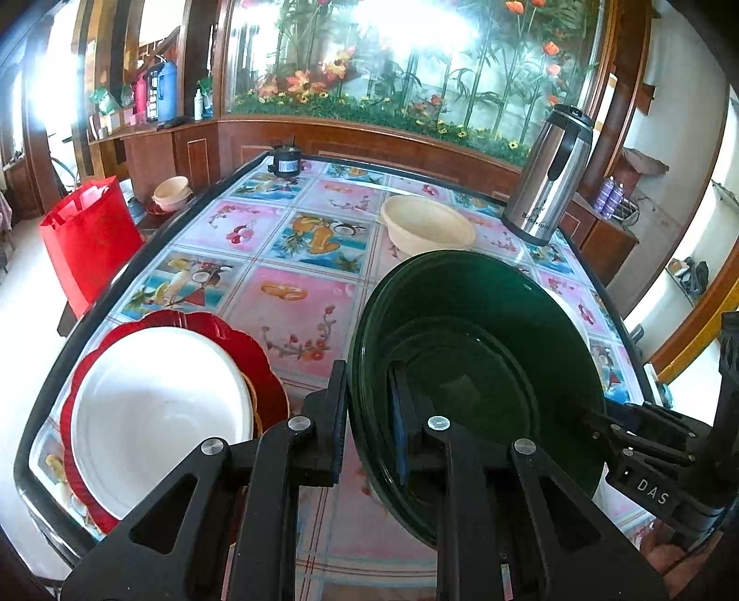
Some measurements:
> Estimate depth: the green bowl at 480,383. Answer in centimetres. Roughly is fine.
18 cm
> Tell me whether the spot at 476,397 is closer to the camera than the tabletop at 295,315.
yes
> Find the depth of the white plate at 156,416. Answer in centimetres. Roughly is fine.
17 cm
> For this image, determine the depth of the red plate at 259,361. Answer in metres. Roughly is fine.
0.20 m
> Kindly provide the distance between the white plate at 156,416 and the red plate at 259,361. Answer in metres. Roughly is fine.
0.11 m
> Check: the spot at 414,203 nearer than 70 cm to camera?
yes
